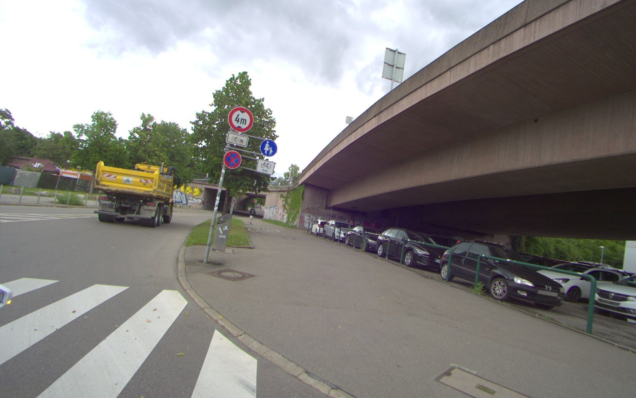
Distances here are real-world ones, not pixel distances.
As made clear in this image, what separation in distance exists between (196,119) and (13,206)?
10.7 metres

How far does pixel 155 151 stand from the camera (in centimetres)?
4817

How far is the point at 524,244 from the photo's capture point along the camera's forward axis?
149 feet

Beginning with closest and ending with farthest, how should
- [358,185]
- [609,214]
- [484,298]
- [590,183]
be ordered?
[484,298], [590,183], [609,214], [358,185]

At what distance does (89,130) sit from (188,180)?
19.3 meters

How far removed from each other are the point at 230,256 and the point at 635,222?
2510 centimetres

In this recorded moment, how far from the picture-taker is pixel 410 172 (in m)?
21.5

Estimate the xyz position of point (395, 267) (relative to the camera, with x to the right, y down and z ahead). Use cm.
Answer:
(277, 208, 1191)

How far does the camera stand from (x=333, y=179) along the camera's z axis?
113ft

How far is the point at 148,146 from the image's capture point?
45878mm

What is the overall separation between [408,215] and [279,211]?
21884mm

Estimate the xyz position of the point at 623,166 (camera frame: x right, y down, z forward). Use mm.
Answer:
(10402, -1351, 11177)

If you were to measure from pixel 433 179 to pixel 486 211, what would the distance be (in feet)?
46.5

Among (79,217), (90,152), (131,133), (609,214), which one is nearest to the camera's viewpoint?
(79,217)

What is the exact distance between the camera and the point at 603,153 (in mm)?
10836

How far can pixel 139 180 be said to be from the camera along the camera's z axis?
15.0 metres

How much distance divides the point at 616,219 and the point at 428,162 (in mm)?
12679

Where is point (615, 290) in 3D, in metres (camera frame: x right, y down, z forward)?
(9.67, 2.59, 10.69)

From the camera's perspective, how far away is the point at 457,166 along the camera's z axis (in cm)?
1705

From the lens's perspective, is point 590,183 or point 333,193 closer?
point 590,183

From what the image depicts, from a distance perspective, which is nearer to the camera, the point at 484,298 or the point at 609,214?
the point at 484,298

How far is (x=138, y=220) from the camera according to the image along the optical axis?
52.2 feet

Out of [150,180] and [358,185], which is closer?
[150,180]
